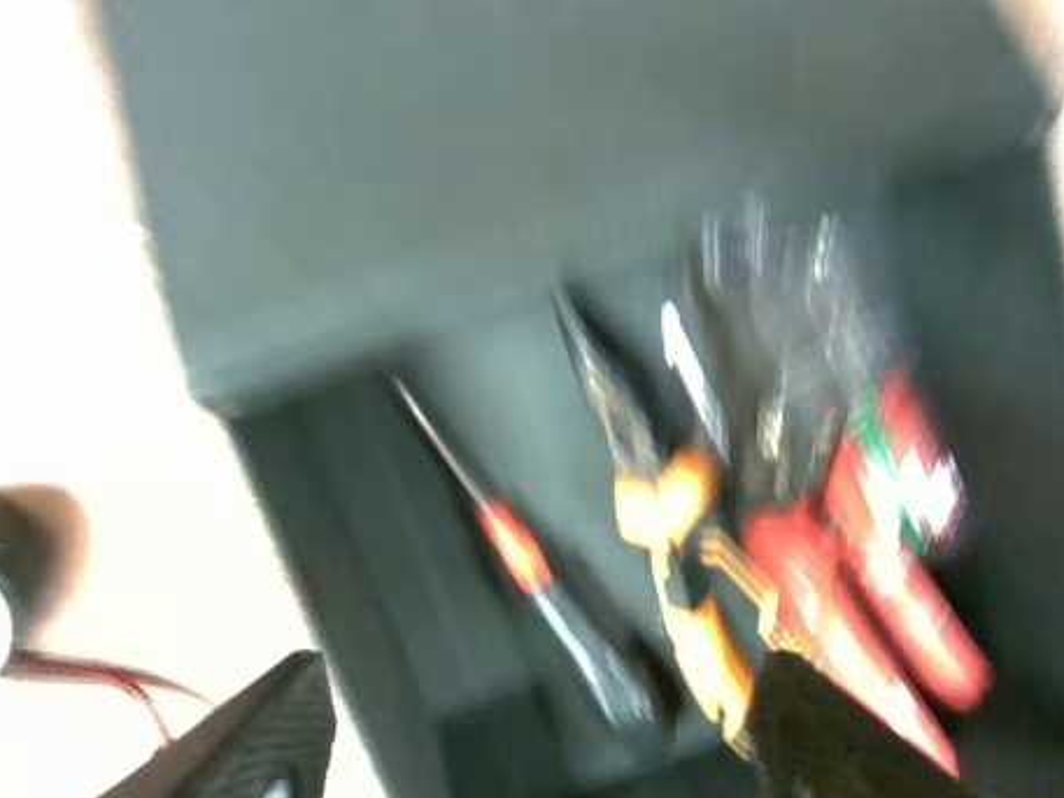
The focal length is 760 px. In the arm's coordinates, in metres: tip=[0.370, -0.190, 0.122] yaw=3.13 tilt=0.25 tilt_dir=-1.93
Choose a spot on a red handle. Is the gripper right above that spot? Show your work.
Red handle: at (790, 545)
Spot straight below the gripper: (508, 428)
Gap right in the image: about 0.082 m
Gap up in the image: about -0.030 m
Image right, in the arm's axes = (cos(yaw), sin(yaw)) = (cos(3.13), sin(3.13)) = (-1.000, 0.012)
Image up, in the arm's axes = (-sin(yaw), cos(yaw)) = (-0.012, -1.000)
Move = gap right * image right + gap up * image up = 0.082 * (-1.000, 0.012) + (-0.030) * (-0.012, -1.000) = (-0.082, 0.031) m
Goal = tip + move = (0.370, -0.190) + (-0.082, 0.031) = (0.288, -0.159) m
Length of the move = sqrt((-0.082)^2 + 0.031^2) = 0.088 m
Lined up (within 0.02 m)? 0.088 >= 0.02, so no
